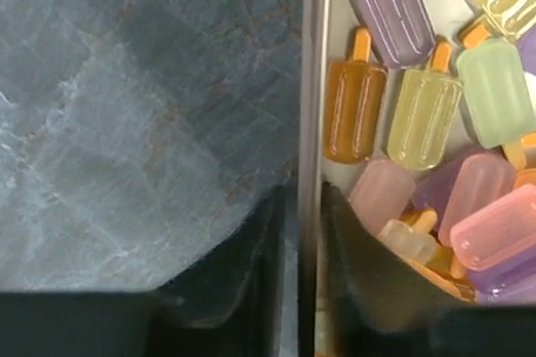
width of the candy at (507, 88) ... 1.7 cm
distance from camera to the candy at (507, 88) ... 13.9 cm
